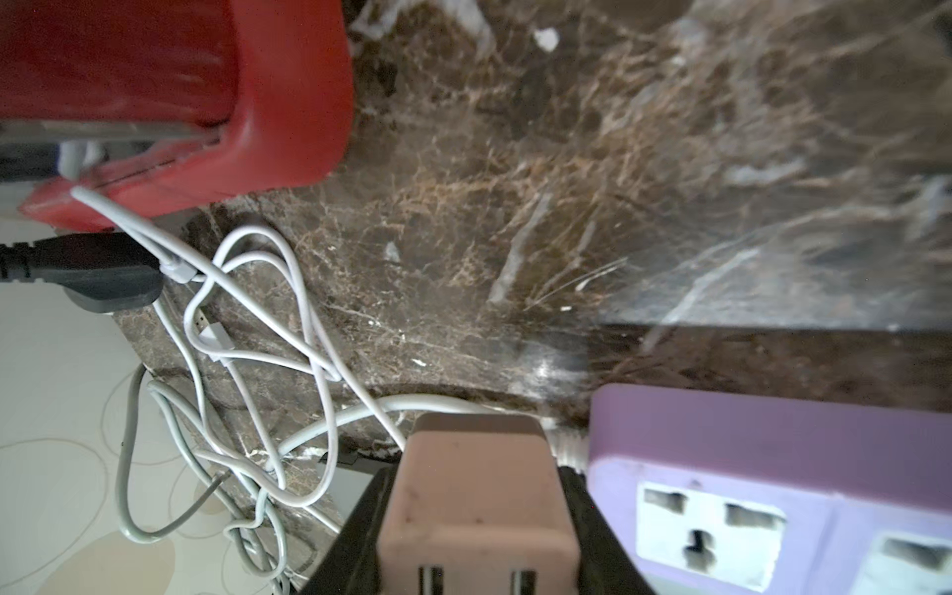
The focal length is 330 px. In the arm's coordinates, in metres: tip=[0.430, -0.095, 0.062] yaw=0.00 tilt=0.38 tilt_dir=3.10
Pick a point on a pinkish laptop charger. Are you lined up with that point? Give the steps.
Pinkish laptop charger: at (477, 505)
Where the gripper would land: (516, 377)
Error right in the image ≈ 0.008 m (measured parallel to the ground, though from here the point appears left of the landing spot)
Error up in the image ≈ 0.019 m (measured parallel to the ground, though from here the point appears below the landing spot)
Image right, in the arm's axes = (cos(yaw), sin(yaw)) = (cos(0.00), sin(0.00)) = (1.000, 0.000)
Image up, in the arm's axes = (-sin(yaw), cos(yaw)) = (0.000, 1.000)
Move = error right * image right + error up * image up = 0.008 * (1.000, 0.000) + 0.019 * (0.000, 1.000) = (0.008, 0.019) m
Target = tip + move = (0.430, -0.095) + (0.008, 0.019) = (0.438, -0.076) m
Length of the move = sqrt(0.008^2 + 0.019^2) = 0.021 m
Lined up (within 0.02 m)? 0.021 >= 0.02, so no
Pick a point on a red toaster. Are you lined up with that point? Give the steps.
Red toaster: at (207, 77)
Where the gripper would land: (516, 377)
Error right in the image ≈ -0.062 m
Error up in the image ≈ 0.096 m
Image right, in the arm's axes = (cos(yaw), sin(yaw)) = (cos(0.00), sin(0.00)) = (1.000, 0.000)
Image up, in the arm's axes = (-sin(yaw), cos(yaw)) = (0.000, 1.000)
Move = error right * image right + error up * image up = -0.062 * (1.000, 0.000) + 0.096 * (0.000, 1.000) = (-0.062, 0.096) m
Target = tip + move = (0.430, -0.095) + (-0.062, 0.096) = (0.368, 0.001) m
Length of the move = sqrt((-0.062)^2 + 0.096^2) = 0.114 m
Lined up (within 0.02 m)? 0.114 >= 0.02, so no
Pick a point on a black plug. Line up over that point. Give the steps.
Black plug: at (103, 273)
Where the gripper would land: (516, 377)
Error right in the image ≈ -0.191 m
Error up in the image ≈ 0.028 m
Image right, in the arm's axes = (cos(yaw), sin(yaw)) = (cos(0.00), sin(0.00)) = (1.000, 0.000)
Image up, in the arm's axes = (-sin(yaw), cos(yaw)) = (0.000, 1.000)
Move = error right * image right + error up * image up = -0.191 * (1.000, 0.000) + 0.028 * (0.000, 1.000) = (-0.191, 0.028) m
Target = tip + move = (0.430, -0.095) + (-0.191, 0.028) = (0.239, -0.067) m
Length of the move = sqrt((-0.191)^2 + 0.028^2) = 0.193 m
Lined up to begin with (within 0.02 m)? 0.193 >= 0.02, so no
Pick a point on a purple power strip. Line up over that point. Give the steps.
Purple power strip: at (772, 438)
Where the gripper would land: (516, 377)
Error right in the image ≈ 0.074 m
Error up in the image ≈ 0.018 m (measured parallel to the ground, though from here the point appears below the landing spot)
Image right, in the arm's axes = (cos(yaw), sin(yaw)) = (cos(0.00), sin(0.00)) = (1.000, 0.000)
Image up, in the arm's axes = (-sin(yaw), cos(yaw)) = (0.000, 1.000)
Move = error right * image right + error up * image up = 0.074 * (1.000, 0.000) + 0.018 * (0.000, 1.000) = (0.074, 0.018) m
Target = tip + move = (0.430, -0.095) + (0.074, 0.018) = (0.504, -0.077) m
Length of the move = sqrt(0.074^2 + 0.018^2) = 0.076 m
Lined up to begin with (within 0.02 m)? 0.076 >= 0.02, so no
